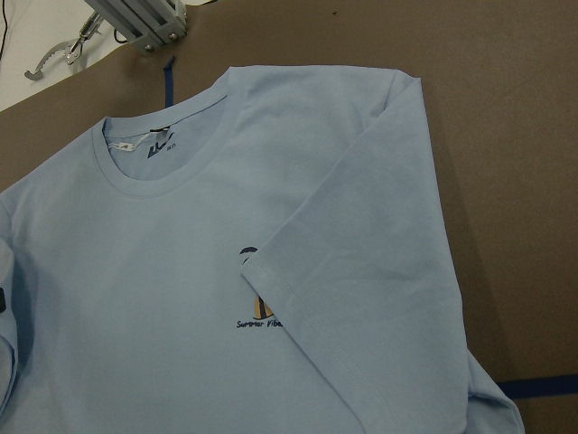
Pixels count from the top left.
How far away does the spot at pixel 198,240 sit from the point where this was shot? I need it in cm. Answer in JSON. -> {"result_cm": 36.4}
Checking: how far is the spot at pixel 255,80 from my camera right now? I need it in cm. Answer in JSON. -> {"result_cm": 39.4}
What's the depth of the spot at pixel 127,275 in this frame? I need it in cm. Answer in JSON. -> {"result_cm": 38.5}
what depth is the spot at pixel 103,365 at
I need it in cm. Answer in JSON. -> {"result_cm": 36.5}
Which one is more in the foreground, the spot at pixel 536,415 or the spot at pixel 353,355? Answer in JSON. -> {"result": "spot at pixel 536,415"}
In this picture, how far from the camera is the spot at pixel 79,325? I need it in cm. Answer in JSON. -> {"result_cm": 39.0}
